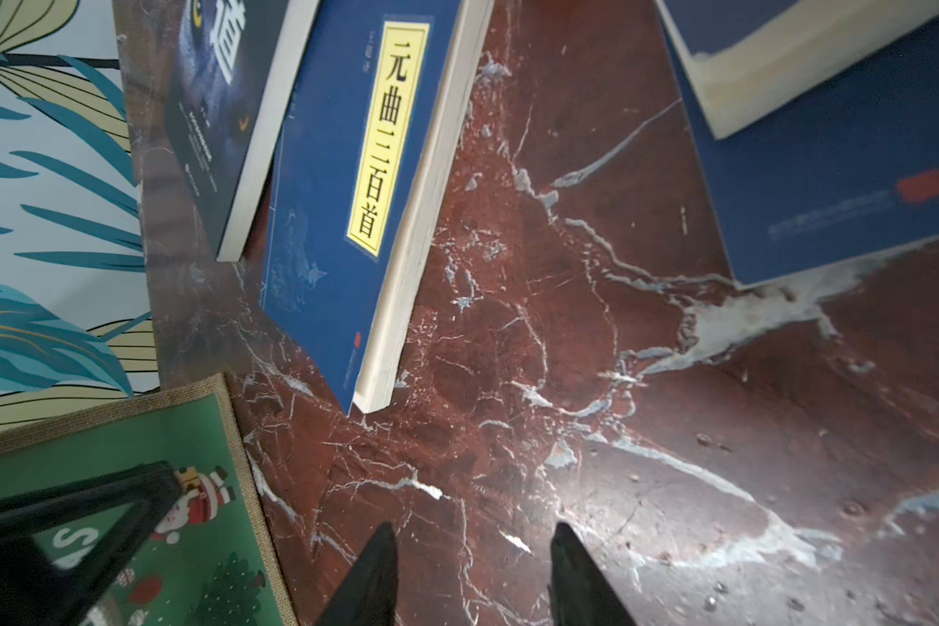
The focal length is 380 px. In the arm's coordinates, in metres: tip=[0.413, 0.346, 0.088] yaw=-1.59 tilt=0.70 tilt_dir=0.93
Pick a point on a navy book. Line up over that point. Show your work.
Navy book: pixel (874, 168)
Going straight down, the gripper lands at: (571, 449)
Gap right in the picture ≈ 0.076 m
Gap up in the picture ≈ 0.085 m
Picture right, in the arm's axes = (cos(yaw), sin(yaw)) = (cos(-1.59), sin(-1.59)) = (-0.019, -1.000)
Picture up, in the arm's axes = (-sin(yaw), cos(yaw)) = (1.000, -0.019)
Move = gap right × picture right + gap up × picture up = 0.076 × (-0.019, -1.000) + 0.085 × (1.000, -0.019) = (0.084, -0.078) m
Target = tip + move = (0.413, 0.346) + (0.084, -0.078) = (0.497, 0.268) m
Distance to move = √(0.084² + (-0.078)²) = 0.115 m
Already lined up (within 0.02 m)? 0.115 ≥ 0.02, so no
